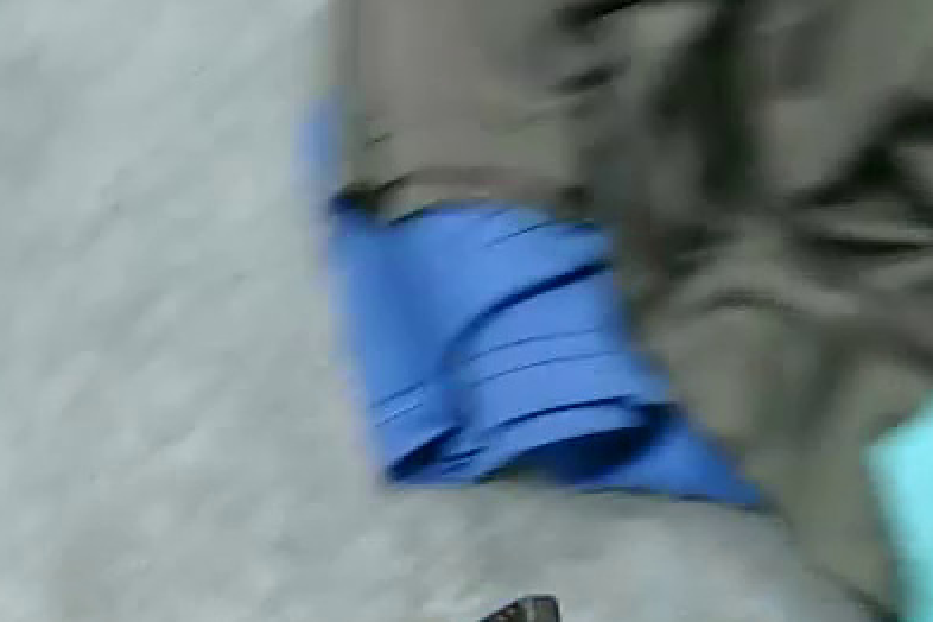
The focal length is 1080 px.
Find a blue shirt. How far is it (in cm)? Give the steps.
Location: (490, 347)
Endpoints: (535, 471), (554, 220)
Apparent span = √((554 − 535)² + (471 − 220)²) = 252 px
True span ≈ 6.5 cm
Distance from the camera = focal length × true span / apparent span = 1080 × 6.5 / 252 = 27.9 cm
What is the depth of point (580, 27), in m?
0.30
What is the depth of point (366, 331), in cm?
28.2
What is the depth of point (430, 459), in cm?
27.9
